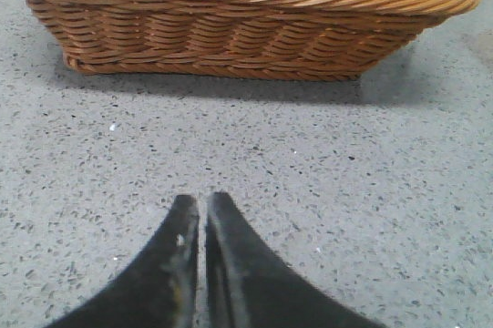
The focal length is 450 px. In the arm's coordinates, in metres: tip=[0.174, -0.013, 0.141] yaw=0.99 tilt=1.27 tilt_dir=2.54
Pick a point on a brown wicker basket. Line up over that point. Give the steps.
Brown wicker basket: at (220, 28)
Spot straight below the gripper: (184, 323)
Gap right in the image ≈ 0.010 m
Gap up in the image ≈ 0.132 m
Image right, in the arm's axes = (cos(yaw), sin(yaw)) = (cos(0.99), sin(0.99)) = (0.549, 0.836)
Image up, in the arm's axes = (-sin(yaw), cos(yaw)) = (-0.836, 0.549)
Move = gap right × image right + gap up × image up = 0.010 × (0.549, 0.836) + 0.132 × (-0.836, 0.549) = (-0.105, 0.081) m
Goal = tip + move = (0.174, -0.013) + (-0.105, 0.081) = (0.069, 0.068) m
Length of the move = √((-0.105)² + 0.081²) = 0.133 m
Lined up before moving (within 0.02 m)? 0.133 ≥ 0.02, so no
